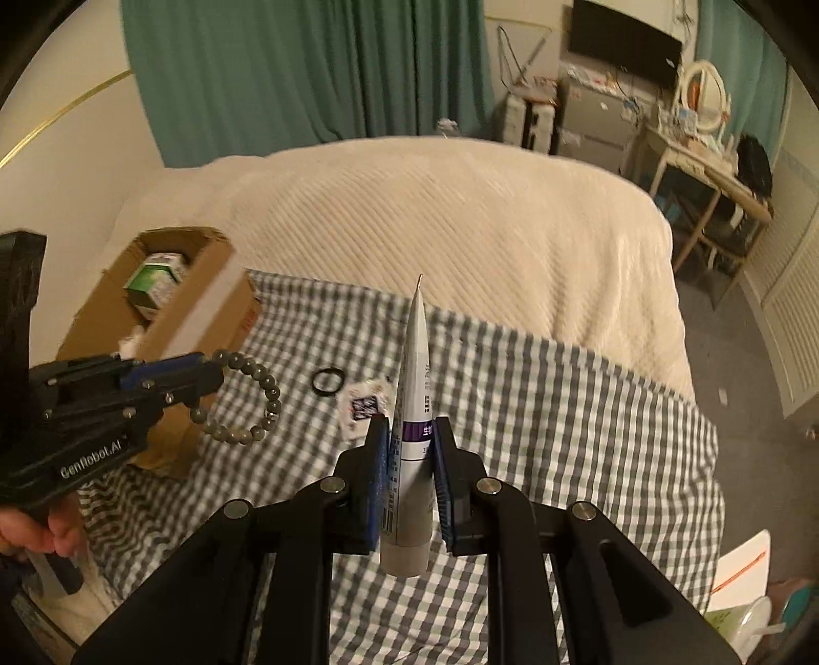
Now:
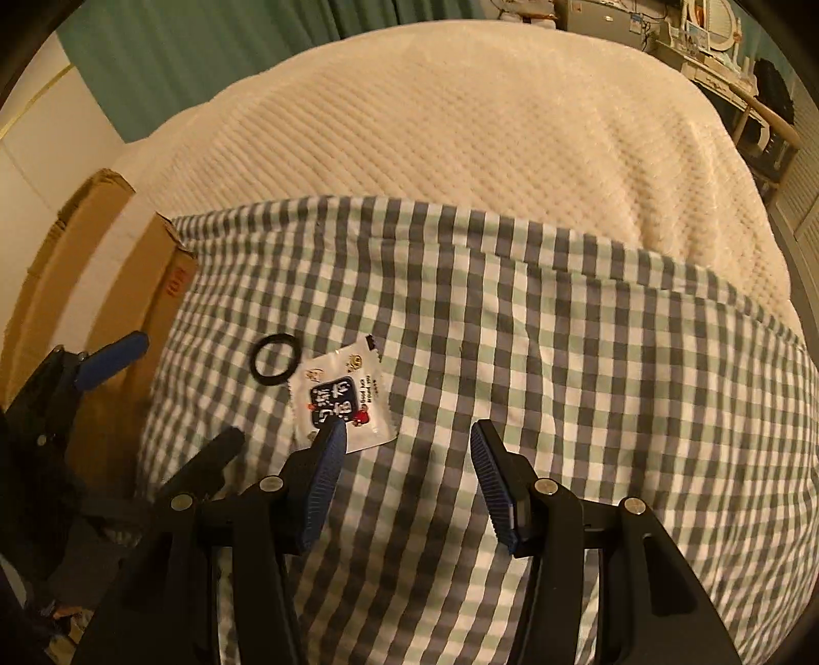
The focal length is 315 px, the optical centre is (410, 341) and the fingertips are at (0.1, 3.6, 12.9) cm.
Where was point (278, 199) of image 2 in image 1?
[331, 280]
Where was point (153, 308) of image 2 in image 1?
[235, 336]
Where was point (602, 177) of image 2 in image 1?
[533, 292]
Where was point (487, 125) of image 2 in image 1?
[466, 251]
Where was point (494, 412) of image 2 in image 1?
[449, 418]
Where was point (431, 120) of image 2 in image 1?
[432, 244]
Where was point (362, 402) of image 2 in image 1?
[382, 409]
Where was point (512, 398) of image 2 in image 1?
[459, 412]
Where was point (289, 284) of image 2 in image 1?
[339, 339]
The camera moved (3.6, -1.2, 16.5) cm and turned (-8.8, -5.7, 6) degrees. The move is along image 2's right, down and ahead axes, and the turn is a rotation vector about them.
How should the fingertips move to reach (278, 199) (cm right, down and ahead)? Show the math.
In image 1: (331, 280)
Lens distortion: too large to triangulate
Depth by eye: about 22.8 cm
Right of the camera: about -11.0 cm
Down from the camera: about -11.9 cm
Offset = (right, down, depth) - fingertips = (-11.0, -11.9, 22.8) - (0.1, 3.6, 12.9) = (-11.1, -15.5, 9.9) cm
Would closing now pinch that exact spot? no
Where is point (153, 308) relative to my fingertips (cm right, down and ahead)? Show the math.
In image 1: (235, 336)
Lens distortion: too large to triangulate
Depth by eye: about 20.7 cm
Right of the camera: about -22.5 cm
Down from the camera: about -2.9 cm
Offset = (right, down, depth) - fingertips = (-22.5, -2.9, 20.7) - (0.1, 3.6, 12.9) = (-22.6, -6.5, 7.8) cm
Would closing now pinch that exact spot? no
